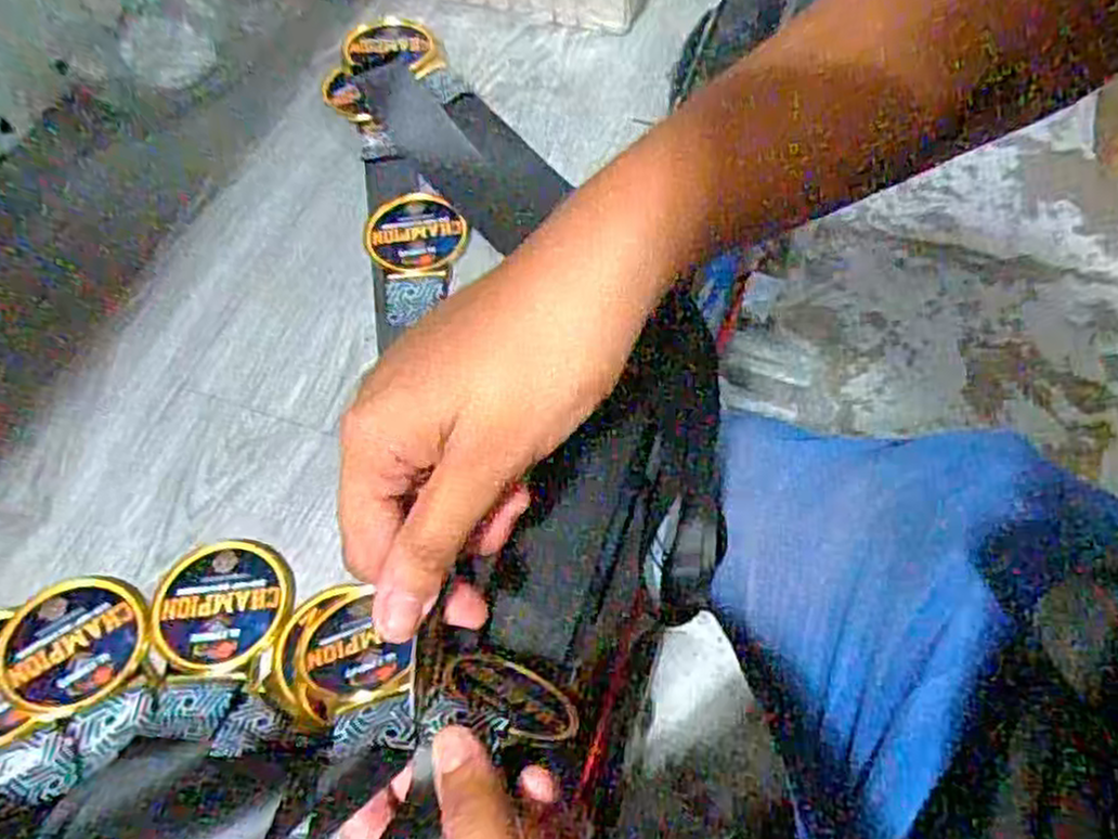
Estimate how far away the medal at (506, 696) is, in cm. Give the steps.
Edges: (450, 657), (572, 738)
Real size ≈ 5.0 cm
Size in the image = √((572 - 450)² + (738 - 657)²) = 146 px
Focal length ≈ 840 px
Distance from the camera = focal length · real size / size in the image = 840 · 5.0 / 146 = 28.8 cm
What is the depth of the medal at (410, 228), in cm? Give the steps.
Edges: (363, 233), (469, 233)
Real size ≈ 5.0 cm
Size in the image = 469 - 363 = 106 px
Distance from the camera = focal length · real size / size in the image = 840 · 5.0 / 106 = 39.6 cm
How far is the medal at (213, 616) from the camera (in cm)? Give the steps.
Edges: (151, 607), (292, 607)
Real size ≈ 5.1 cm
Size in the image = 292 - 151 = 141 px
Distance from the camera = focal length · real size / size in the image = 840 · 5.1 / 141 = 30.4 cm
